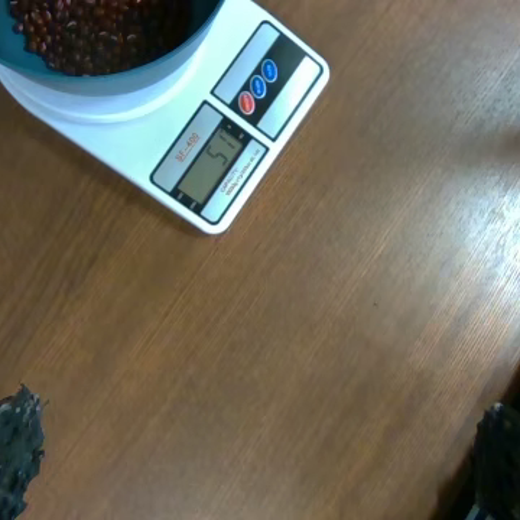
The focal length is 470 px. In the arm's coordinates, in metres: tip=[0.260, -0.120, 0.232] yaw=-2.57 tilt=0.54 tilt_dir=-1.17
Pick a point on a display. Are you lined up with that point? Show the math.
Display: pixel (215, 156)
Going straight down, the gripper lands at: (229, 331)
Error right in the picture: about -0.012 m
Error up in the picture: about 0.120 m
Picture right, in the arm's axes = (cos(yaw), sin(yaw)) = (cos(-2.57), sin(-2.57)) = (-0.841, -0.541)
Picture up, in the arm's axes = (-sin(yaw), cos(yaw)) = (0.541, -0.841)
Move = error right * picture right + error up * picture up = -0.012 * (-0.841, -0.541) + 0.120 * (0.541, -0.841) = (0.075, -0.094) m
Goal = tip + move = (0.260, -0.120) + (0.075, -0.094) = (0.335, -0.214) m
Distance to move = sqrt(0.075^2 + (-0.094)^2) = 0.120 m
Lined up (within 0.02 m)? 0.120 >= 0.02, so no
